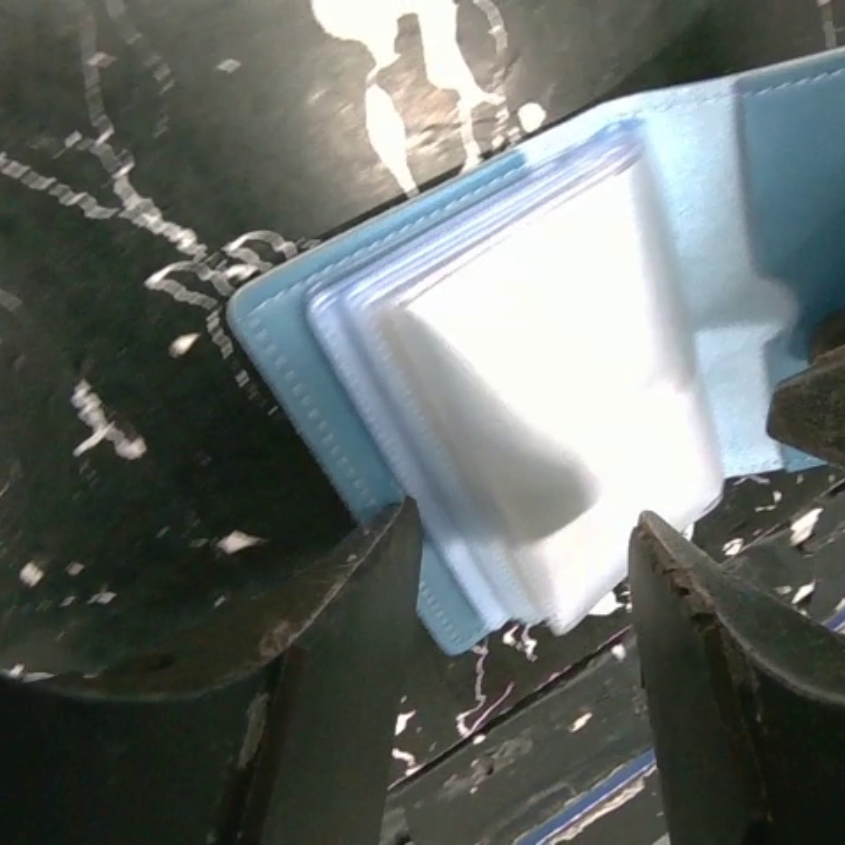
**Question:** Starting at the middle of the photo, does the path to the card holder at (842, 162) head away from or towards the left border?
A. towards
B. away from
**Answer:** B

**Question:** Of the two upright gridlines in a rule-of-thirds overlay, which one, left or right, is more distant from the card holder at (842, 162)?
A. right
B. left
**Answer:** B

